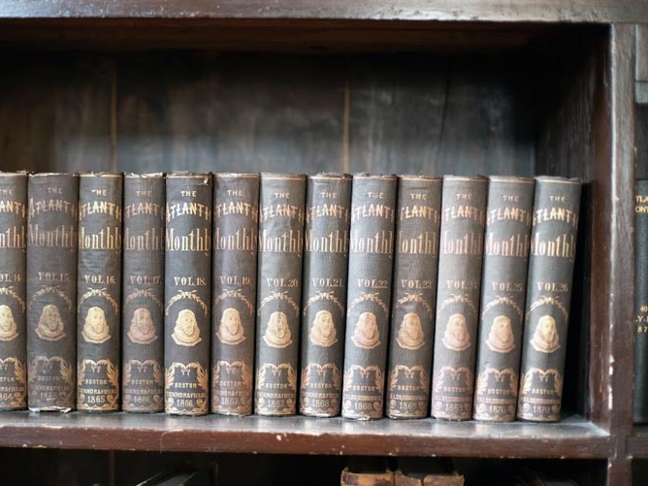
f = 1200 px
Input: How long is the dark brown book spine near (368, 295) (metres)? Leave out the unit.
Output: 0.25
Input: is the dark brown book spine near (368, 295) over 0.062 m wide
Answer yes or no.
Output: no
